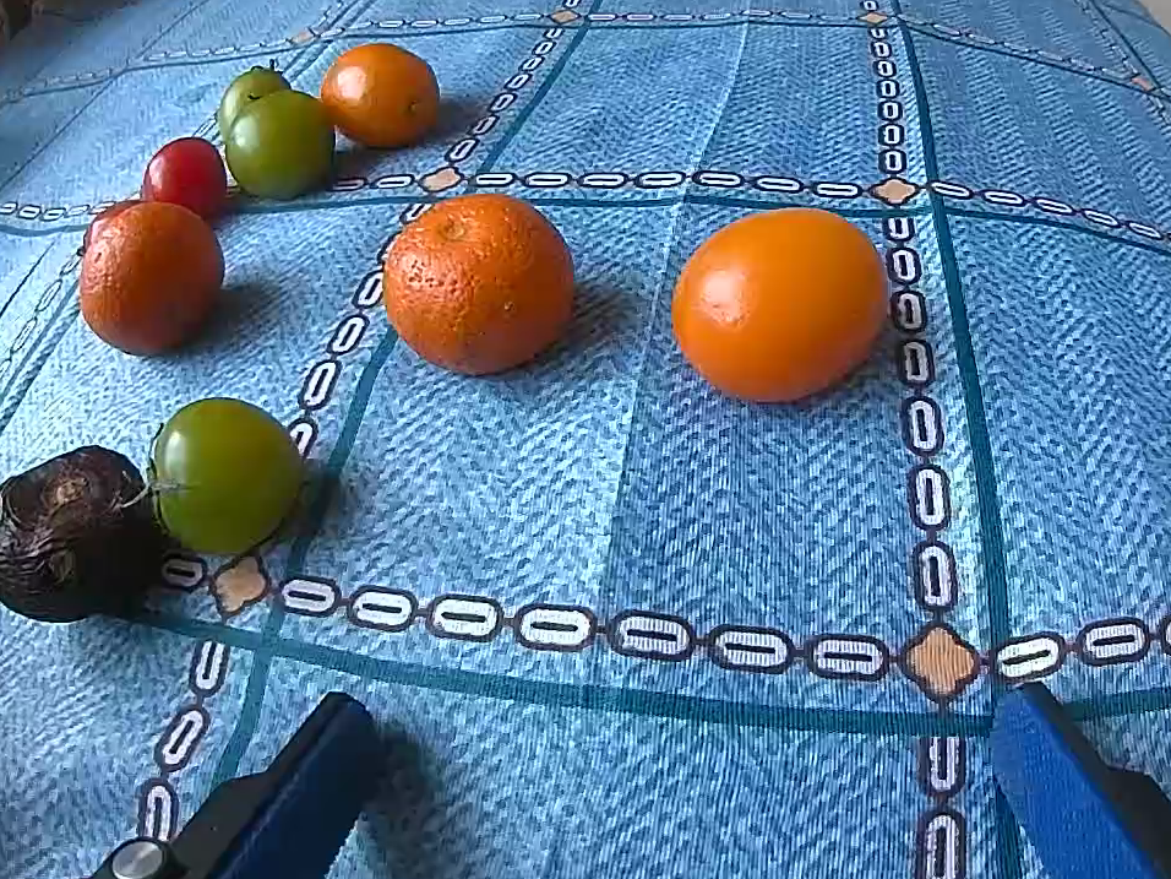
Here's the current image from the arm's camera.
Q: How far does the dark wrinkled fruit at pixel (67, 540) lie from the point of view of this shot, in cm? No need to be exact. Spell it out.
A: Ten centimetres
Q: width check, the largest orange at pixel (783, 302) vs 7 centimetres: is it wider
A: No
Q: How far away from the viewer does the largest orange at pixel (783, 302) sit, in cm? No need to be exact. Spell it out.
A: Thirteen centimetres
